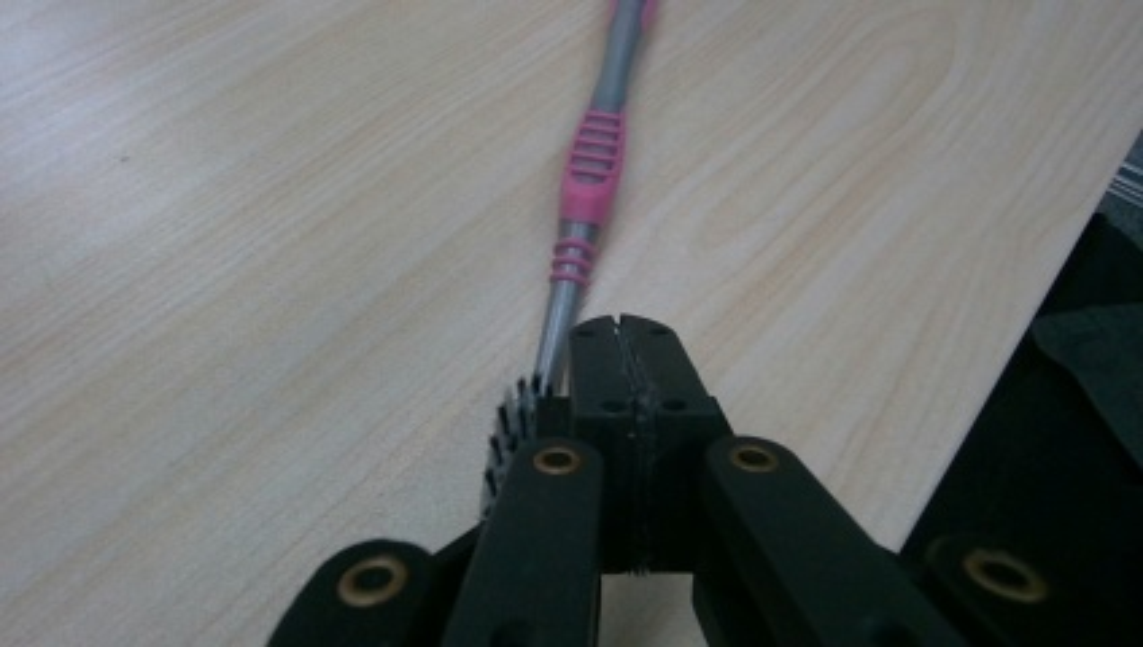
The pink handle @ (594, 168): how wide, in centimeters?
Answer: 1.2 centimeters.
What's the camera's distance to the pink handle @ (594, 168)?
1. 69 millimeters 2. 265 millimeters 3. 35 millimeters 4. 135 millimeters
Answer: 4. 135 millimeters
